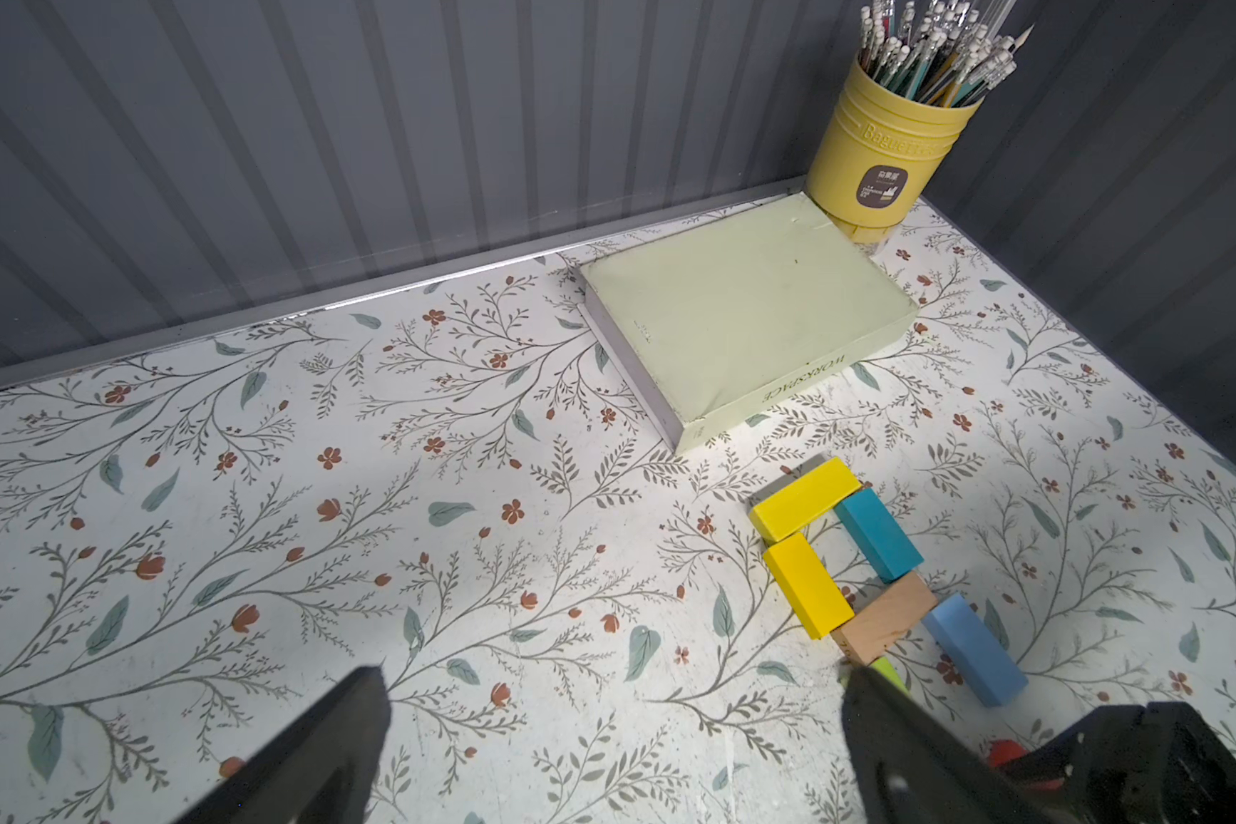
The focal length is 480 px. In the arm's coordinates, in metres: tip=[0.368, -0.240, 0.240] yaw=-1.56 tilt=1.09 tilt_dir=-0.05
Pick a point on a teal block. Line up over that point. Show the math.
Teal block: pixel (878, 534)
Going straight down, the gripper lands at: (570, 748)
Gap right in the image ≈ 0.217 m
Gap up in the image ≈ 0.122 m
Image right, in the arm's axes = (cos(yaw), sin(yaw)) = (cos(-1.56), sin(-1.56)) = (0.011, -1.000)
Image up, in the arm's axes = (-sin(yaw), cos(yaw)) = (1.000, 0.011)
Move = gap right · image right + gap up · image up = 0.217 · (0.011, -1.000) + 0.122 · (1.000, 0.011) = (0.124, -0.216) m
Target = tip + move = (0.368, -0.240) + (0.124, -0.216) = (0.492, -0.456) m
Distance to move = √(0.124² + (-0.216)²) = 0.249 m
Lined up before the move (within 0.02 m)? 0.249 ≥ 0.02, so no
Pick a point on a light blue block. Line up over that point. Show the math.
Light blue block: pixel (974, 649)
Going straight down, the gripper lands at: (570, 748)
Gap right in the image ≈ 0.261 m
Gap up in the image ≈ 0.050 m
Image right, in the arm's axes = (cos(yaw), sin(yaw)) = (cos(-1.56), sin(-1.56)) = (0.011, -1.000)
Image up, in the arm's axes = (-sin(yaw), cos(yaw)) = (1.000, 0.011)
Move = gap right · image right + gap up · image up = 0.261 · (0.011, -1.000) + 0.050 · (1.000, 0.011) = (0.053, -0.260) m
Target = tip + move = (0.368, -0.240) + (0.053, -0.260) = (0.421, -0.500) m
Distance to move = √(0.053² + (-0.260)²) = 0.265 m
Lined up before the move (within 0.02 m)? 0.265 ≥ 0.02, so no
